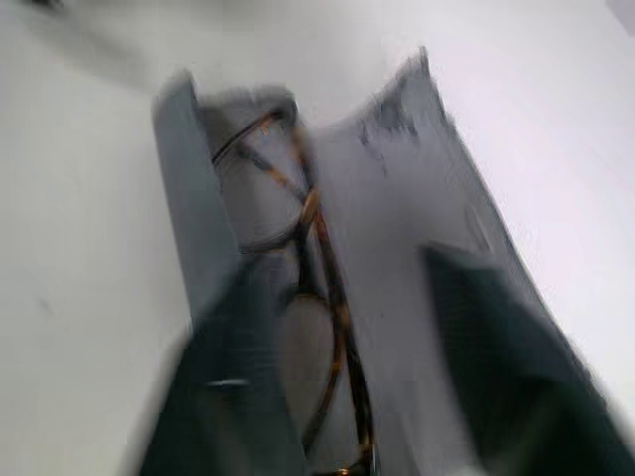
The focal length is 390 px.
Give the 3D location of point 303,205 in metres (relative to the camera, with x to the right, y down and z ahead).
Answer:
(-0.004, -0.013, 0.166)

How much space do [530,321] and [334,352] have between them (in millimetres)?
85

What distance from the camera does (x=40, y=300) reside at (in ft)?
0.404

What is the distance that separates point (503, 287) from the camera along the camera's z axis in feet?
0.253

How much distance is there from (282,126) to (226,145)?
0.030 meters

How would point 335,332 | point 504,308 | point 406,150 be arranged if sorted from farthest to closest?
point 406,150 > point 335,332 > point 504,308

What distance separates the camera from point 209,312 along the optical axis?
7.2cm

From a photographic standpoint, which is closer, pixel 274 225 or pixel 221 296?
pixel 221 296

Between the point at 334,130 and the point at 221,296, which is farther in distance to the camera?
the point at 334,130

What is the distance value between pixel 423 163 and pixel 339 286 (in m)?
0.086

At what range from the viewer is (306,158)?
0.584 feet

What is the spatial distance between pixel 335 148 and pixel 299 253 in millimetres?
60

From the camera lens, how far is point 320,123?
7.58 inches

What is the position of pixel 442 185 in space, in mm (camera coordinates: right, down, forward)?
(64, -26, 194)

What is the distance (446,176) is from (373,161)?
0.131 ft

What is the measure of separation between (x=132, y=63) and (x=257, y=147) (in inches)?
2.64

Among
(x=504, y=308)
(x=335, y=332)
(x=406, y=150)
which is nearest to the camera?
(x=504, y=308)

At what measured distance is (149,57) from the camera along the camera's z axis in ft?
0.579

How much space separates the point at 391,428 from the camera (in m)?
0.137

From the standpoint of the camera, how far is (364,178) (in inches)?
7.25

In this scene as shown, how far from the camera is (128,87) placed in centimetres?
16.5

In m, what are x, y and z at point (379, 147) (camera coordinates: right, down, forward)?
(0.034, -0.045, 0.196)
